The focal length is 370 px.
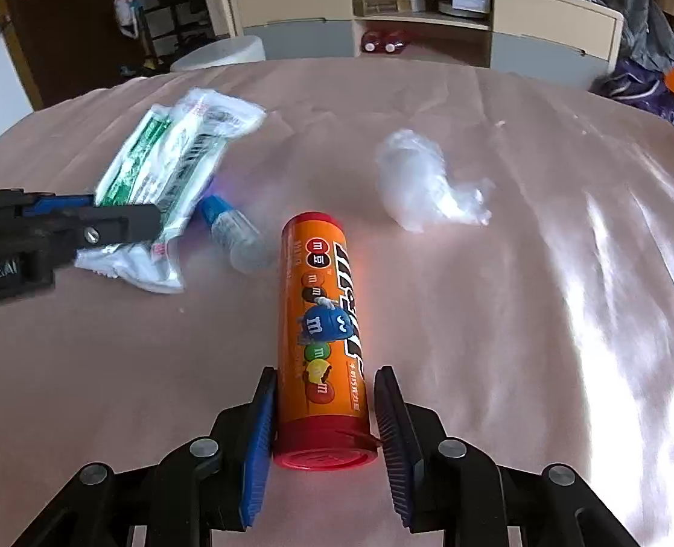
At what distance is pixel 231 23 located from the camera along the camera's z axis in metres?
1.194

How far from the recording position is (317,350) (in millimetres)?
109

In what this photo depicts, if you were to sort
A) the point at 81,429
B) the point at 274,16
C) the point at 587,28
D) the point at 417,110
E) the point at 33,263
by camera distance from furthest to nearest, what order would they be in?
1. the point at 274,16
2. the point at 587,28
3. the point at 417,110
4. the point at 81,429
5. the point at 33,263

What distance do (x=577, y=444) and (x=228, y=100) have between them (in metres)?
0.227

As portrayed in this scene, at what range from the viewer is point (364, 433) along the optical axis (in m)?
0.096

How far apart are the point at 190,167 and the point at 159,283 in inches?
2.52

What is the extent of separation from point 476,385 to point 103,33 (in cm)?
258.6

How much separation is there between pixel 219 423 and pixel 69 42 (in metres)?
2.442

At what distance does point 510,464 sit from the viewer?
0.337 ft

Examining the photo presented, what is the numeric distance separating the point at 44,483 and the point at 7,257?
0.105m

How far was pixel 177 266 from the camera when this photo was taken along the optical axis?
0.174m

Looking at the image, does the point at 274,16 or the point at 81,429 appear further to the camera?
the point at 274,16

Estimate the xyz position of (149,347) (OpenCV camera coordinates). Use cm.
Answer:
(-8.2, 3.2, 14.5)

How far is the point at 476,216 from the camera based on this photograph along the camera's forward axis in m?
0.170

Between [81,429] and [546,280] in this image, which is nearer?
[81,429]

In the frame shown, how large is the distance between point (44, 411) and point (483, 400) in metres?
0.189

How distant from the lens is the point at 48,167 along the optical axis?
0.290 m

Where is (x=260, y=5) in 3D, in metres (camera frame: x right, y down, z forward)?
(-0.282, -1.038, 1.139)

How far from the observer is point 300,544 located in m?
0.093

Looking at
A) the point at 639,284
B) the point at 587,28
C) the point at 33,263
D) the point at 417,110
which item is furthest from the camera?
the point at 587,28

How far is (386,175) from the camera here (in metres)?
0.171

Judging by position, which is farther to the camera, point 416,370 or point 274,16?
point 274,16

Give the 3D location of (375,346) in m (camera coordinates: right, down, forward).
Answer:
(0.015, 0.027, 0.138)
